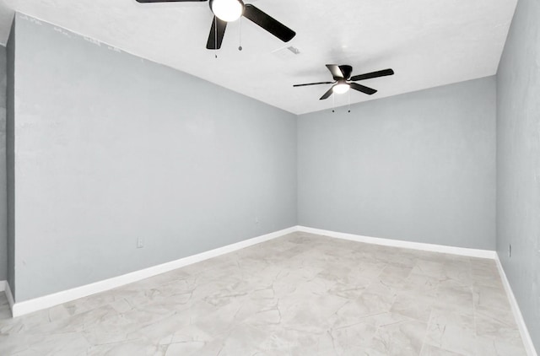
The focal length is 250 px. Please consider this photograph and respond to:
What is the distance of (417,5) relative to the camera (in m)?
2.32

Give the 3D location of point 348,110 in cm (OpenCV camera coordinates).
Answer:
(164, -141, 534)

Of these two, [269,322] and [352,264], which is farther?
[352,264]

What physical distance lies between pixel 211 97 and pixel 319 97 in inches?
80.2

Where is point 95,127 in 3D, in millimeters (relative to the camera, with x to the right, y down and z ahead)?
(-1979, -570, 2889)

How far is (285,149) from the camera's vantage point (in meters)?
5.79

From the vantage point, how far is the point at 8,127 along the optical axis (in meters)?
2.78

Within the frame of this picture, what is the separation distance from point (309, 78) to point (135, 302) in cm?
373

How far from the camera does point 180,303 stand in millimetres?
2609

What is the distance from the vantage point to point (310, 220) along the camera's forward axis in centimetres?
591

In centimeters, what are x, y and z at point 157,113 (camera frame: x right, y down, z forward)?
(-153, -87, 345)

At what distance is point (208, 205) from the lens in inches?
161

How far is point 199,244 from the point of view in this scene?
394cm

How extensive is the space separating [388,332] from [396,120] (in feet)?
12.5

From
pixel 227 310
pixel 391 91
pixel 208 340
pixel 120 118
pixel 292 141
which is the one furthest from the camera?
pixel 292 141

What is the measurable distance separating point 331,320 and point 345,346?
343mm

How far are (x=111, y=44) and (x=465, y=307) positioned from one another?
4.74 metres

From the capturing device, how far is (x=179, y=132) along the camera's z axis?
3.69m

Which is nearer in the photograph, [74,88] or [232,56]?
[74,88]

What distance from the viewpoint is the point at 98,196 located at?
114 inches

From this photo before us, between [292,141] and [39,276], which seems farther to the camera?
[292,141]

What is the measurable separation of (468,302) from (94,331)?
3506 mm

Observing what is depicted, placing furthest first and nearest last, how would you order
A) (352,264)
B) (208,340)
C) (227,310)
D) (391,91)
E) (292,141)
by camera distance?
(292,141) > (391,91) > (352,264) > (227,310) > (208,340)
